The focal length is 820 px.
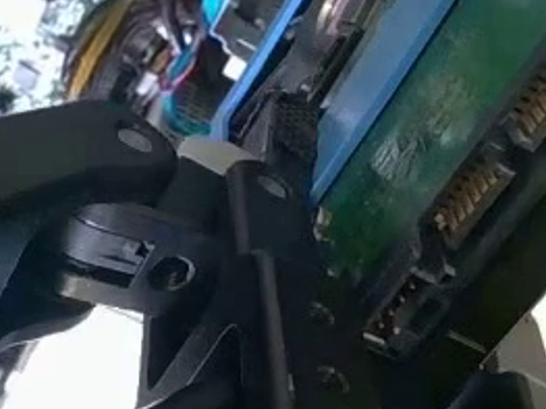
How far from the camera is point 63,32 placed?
1.286ft

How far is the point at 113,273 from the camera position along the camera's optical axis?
104 millimetres

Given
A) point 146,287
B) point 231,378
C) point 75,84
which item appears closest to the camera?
point 231,378

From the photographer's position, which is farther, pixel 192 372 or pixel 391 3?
pixel 391 3

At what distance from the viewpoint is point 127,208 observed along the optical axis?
0.329ft

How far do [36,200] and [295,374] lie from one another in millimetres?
34

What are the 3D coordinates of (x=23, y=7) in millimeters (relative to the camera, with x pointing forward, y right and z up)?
(381, -113, 90)

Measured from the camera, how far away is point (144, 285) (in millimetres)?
106

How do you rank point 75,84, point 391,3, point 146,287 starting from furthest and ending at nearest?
point 75,84 → point 391,3 → point 146,287

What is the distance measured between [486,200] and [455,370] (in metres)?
0.025

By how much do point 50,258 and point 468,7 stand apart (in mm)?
66

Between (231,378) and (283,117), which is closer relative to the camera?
(231,378)

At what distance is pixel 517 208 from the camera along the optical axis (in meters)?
0.098

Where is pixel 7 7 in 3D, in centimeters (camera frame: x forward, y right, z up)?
(38.1, -12.1, 9.0)

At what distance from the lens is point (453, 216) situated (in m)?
0.104

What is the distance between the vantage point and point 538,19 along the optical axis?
0.099 meters

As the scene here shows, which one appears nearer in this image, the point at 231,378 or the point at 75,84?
the point at 231,378

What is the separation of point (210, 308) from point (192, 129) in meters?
0.231

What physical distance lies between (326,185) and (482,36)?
35 millimetres

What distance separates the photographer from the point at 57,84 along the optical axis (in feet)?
1.330

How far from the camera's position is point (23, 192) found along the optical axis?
88mm

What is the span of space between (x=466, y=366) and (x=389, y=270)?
1.7cm

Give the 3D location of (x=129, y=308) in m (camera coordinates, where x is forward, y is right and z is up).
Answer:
(0.107, -0.018, -0.013)
